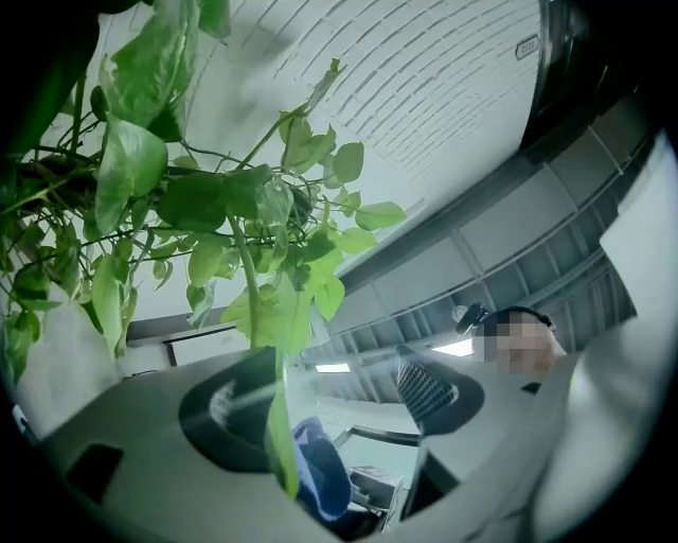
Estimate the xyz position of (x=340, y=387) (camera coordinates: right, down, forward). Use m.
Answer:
(0.058, 3.125, 3.745)

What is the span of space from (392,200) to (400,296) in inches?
51.75

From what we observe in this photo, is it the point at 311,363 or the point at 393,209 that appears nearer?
the point at 393,209

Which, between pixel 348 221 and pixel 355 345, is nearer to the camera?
pixel 348 221

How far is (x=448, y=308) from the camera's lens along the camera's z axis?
1.974 metres

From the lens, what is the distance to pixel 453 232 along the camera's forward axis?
1553 mm

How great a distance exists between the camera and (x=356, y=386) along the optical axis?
335.1 cm

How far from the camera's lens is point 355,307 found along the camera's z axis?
2.650 m

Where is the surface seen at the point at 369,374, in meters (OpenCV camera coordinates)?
(0.663, 2.243, 3.079)

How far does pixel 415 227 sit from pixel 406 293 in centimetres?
96.3

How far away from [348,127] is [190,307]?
0.858 m

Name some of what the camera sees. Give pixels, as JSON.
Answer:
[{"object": "leaf", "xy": [279, 445]}]

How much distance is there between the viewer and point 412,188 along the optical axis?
1157mm

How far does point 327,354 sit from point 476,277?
3732 mm

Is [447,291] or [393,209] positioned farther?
[447,291]

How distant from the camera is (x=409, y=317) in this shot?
7.882 ft

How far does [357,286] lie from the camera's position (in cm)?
269.5

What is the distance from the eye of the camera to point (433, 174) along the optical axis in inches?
42.03
